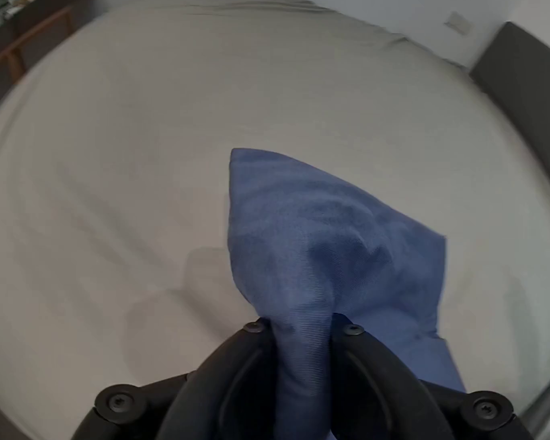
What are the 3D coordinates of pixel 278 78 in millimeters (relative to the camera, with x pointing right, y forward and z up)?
(0, 358, 250)

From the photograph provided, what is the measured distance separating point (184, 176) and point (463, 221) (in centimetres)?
39.3

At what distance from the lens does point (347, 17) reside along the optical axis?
2.486 feet

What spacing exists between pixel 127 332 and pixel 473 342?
1.249ft

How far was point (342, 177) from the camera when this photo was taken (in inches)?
10.60

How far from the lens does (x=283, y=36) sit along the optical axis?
1.542 feet

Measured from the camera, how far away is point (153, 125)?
0.892ft

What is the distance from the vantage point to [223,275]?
200mm

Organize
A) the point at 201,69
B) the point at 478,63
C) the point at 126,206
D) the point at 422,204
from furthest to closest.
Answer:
1. the point at 478,63
2. the point at 201,69
3. the point at 422,204
4. the point at 126,206

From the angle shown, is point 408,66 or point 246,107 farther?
point 408,66

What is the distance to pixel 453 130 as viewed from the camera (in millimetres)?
396

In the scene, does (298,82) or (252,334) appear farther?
(298,82)

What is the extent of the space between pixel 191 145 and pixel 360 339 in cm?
26.7

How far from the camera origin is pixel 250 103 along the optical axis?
0.314 metres

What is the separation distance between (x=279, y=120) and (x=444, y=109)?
1.576ft

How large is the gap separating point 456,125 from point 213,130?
0.562 metres

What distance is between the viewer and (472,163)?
13.76 inches

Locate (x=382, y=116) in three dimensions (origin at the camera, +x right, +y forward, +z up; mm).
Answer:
(191, 355, 189)

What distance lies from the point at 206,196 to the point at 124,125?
0.184 metres

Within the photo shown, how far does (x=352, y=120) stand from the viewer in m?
0.331

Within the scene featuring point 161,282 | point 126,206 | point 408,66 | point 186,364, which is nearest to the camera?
point 186,364

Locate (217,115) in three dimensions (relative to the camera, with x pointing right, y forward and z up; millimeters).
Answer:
(-83, 292, 143)
